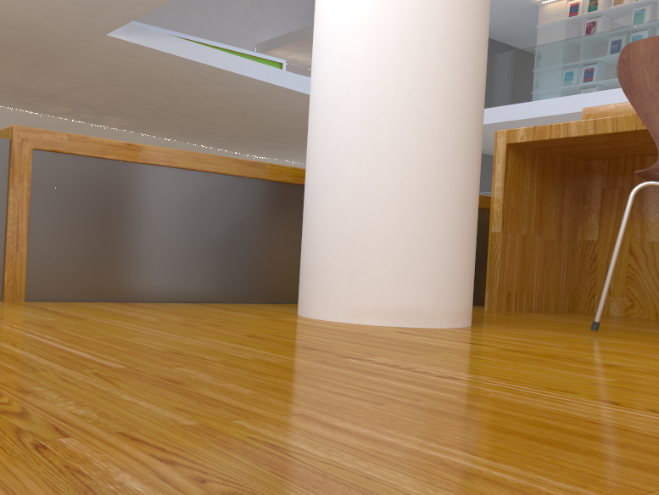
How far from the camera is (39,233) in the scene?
1782mm

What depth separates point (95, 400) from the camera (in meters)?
0.67

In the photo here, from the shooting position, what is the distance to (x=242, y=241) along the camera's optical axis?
2.15 m

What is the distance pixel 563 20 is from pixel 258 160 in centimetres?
656

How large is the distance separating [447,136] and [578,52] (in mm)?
8719

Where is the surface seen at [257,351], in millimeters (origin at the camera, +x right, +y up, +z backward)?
(-106, -151, -1094)

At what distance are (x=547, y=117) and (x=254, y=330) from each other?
30.2ft

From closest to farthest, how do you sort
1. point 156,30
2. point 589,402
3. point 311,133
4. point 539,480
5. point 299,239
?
point 539,480 → point 589,402 → point 311,133 → point 299,239 → point 156,30

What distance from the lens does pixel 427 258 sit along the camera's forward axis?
5.49 feet

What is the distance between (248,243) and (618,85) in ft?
26.8

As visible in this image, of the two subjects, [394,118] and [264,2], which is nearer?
[394,118]

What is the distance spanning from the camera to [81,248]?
1850 millimetres

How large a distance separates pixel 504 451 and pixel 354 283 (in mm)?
1106

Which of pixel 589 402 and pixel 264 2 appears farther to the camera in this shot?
pixel 264 2

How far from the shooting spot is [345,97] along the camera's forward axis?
1708mm

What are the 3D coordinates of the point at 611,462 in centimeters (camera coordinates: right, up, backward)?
(21, -16, -56)

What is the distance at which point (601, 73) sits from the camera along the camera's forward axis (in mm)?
9359

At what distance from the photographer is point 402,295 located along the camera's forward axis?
1.66 meters

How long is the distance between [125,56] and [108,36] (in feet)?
2.32

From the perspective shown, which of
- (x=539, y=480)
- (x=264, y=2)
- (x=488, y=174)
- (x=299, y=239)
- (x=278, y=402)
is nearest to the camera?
(x=539, y=480)

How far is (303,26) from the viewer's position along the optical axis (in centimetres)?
1589

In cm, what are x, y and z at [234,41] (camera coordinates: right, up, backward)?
(-187, 404, -1484)

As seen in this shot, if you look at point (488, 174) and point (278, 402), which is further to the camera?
point (488, 174)
